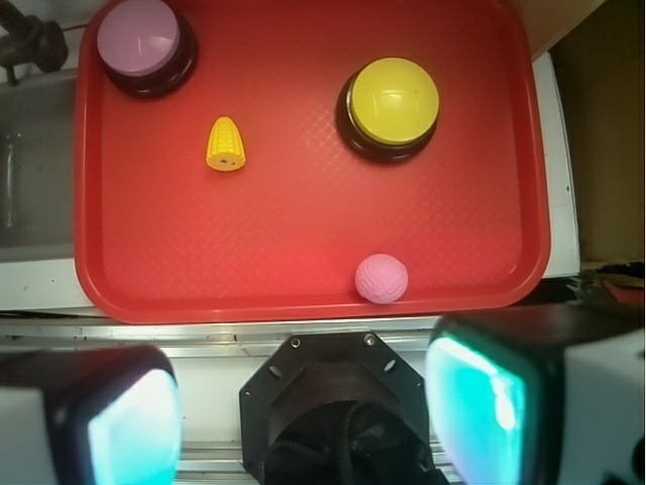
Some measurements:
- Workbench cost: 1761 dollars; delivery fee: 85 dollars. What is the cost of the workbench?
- The workbench costs 1761 dollars.
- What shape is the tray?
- A rectangle with rounded corners
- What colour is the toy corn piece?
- The toy corn piece is yellow.
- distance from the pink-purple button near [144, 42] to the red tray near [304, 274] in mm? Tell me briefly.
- roughly 230 mm
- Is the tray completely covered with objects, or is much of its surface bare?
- Much of the tray's surface is bare.
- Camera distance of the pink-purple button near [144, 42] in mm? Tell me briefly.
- Close to 257 mm.
